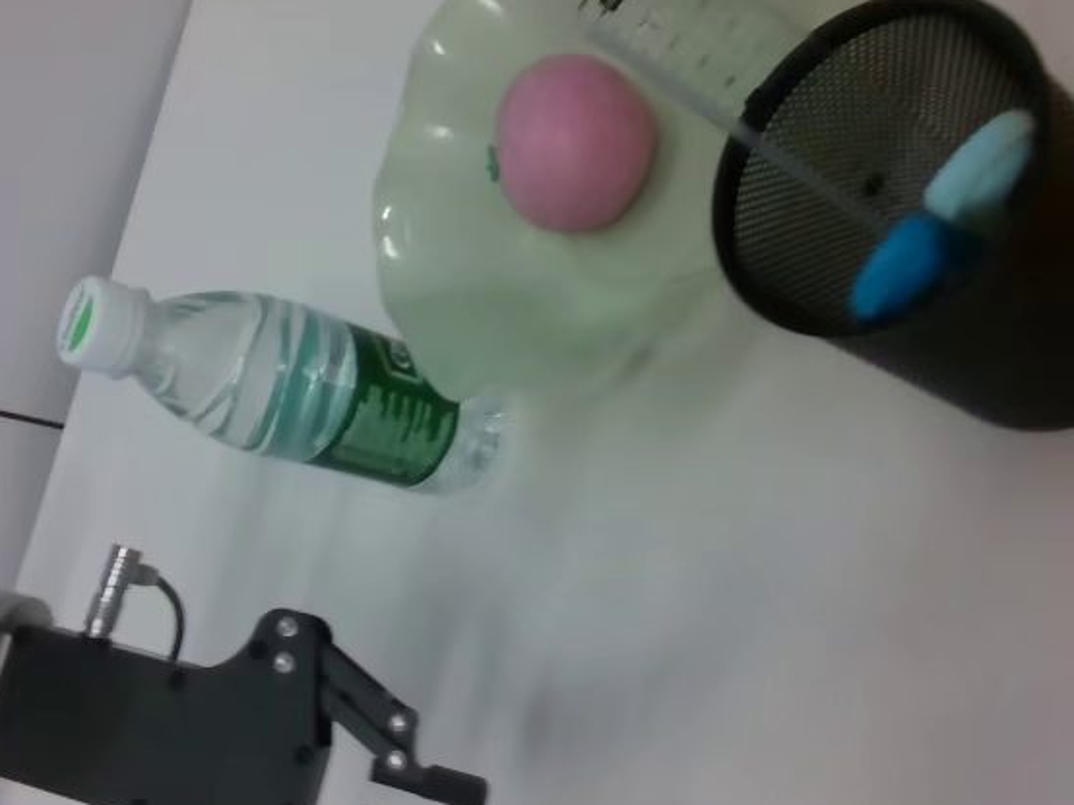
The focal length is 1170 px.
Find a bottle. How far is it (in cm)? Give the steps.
Location: (282, 390)
Opposite edges: (58, 323), (497, 433)
Size in pixels = sqrt((497 - 58)**2 + (433 - 323)**2) = 453 px
Actual size ~ 17.7 cm
Distance = focal length * actual size / size in pixels = 1170 * 17.7 / 453 = 45.7 cm
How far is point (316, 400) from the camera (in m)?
0.429
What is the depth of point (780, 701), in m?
0.366
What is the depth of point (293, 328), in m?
0.427
